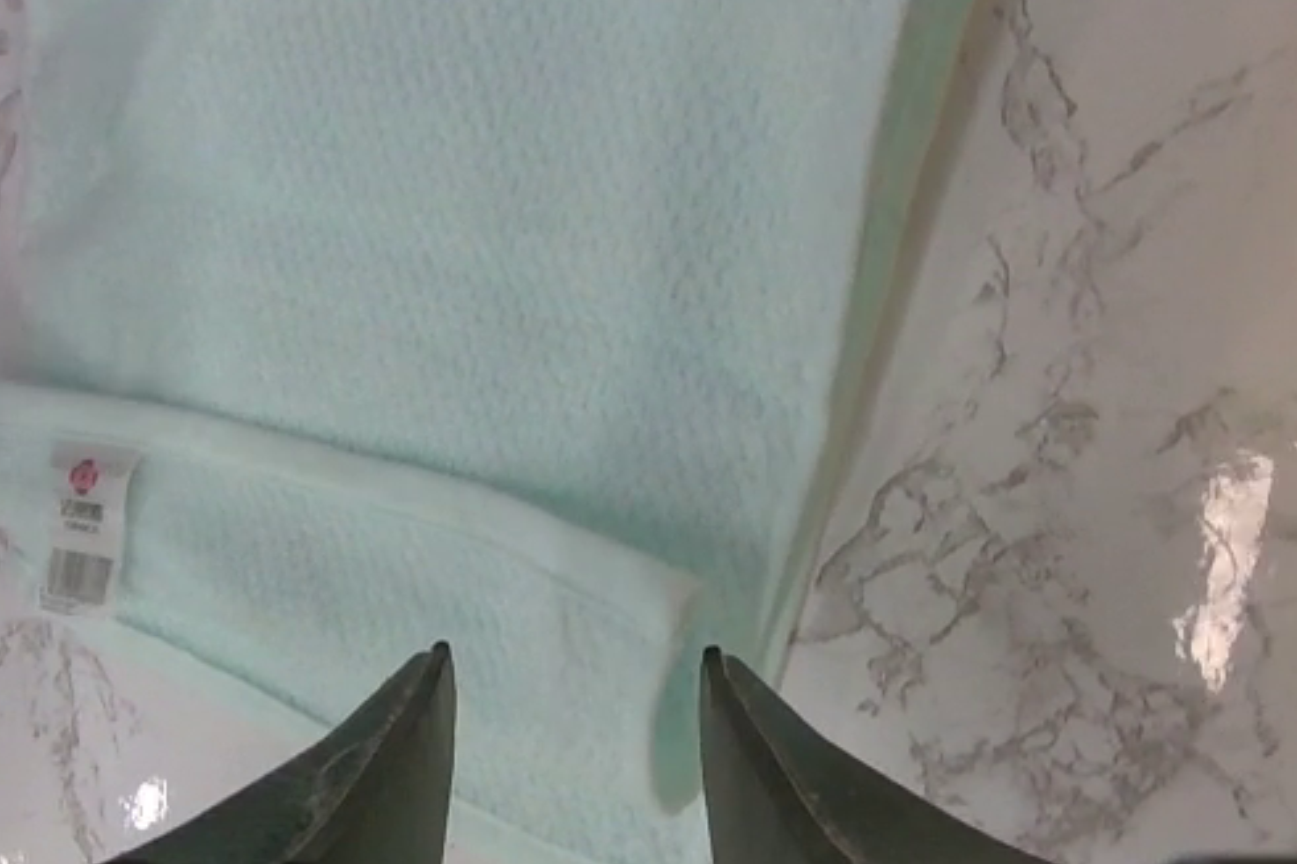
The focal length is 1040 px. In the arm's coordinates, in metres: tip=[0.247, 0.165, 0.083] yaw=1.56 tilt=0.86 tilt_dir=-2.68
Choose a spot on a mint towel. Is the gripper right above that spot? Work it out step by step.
Mint towel: pixel (466, 225)
Spot straight below the gripper: (734, 600)
Gap right in the image ≈ -0.064 m
Gap up in the image ≈ 0.079 m
Image right, in the arm's axes = (cos(yaw), sin(yaw)) = (cos(1.56), sin(1.56)) = (0.011, 1.000)
Image up, in the arm's axes = (-sin(yaw), cos(yaw)) = (-1.000, 0.011)
Move = gap right × image right + gap up × image up = -0.064 × (0.011, 1.000) + 0.079 × (-1.000, 0.011) = (-0.080, -0.063) m
New position = tip + move = (0.247, 0.165) + (-0.080, -0.063) = (0.167, 0.102) m
Distance to move = √((-0.080)² + (-0.063)²) = 0.102 m
Lined up (within 0.02 m)? 0.102 ≥ 0.02, so no
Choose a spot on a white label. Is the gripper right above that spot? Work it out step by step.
White label: pixel (91, 471)
Spot straight below the gripper: (734, 600)
Gap right in the image ≈ -0.178 m
Gap up in the image ≈ 0.023 m
Image right, in the arm's axes = (cos(yaw), sin(yaw)) = (cos(1.56), sin(1.56)) = (0.011, 1.000)
Image up, in the arm's axes = (-sin(yaw), cos(yaw)) = (-1.000, 0.011)
Move = gap right × image right + gap up × image up = -0.178 × (0.011, 1.000) + 0.023 × (-1.000, 0.011) = (-0.025, -0.178) m
New position = tip + move = (0.247, 0.165) + (-0.025, -0.178) = (0.222, -0.013) m
Distance to move = √((-0.025)² + (-0.178)²) = 0.180 m
Lined up (within 0.02 m)? 0.180 ≥ 0.02, so no
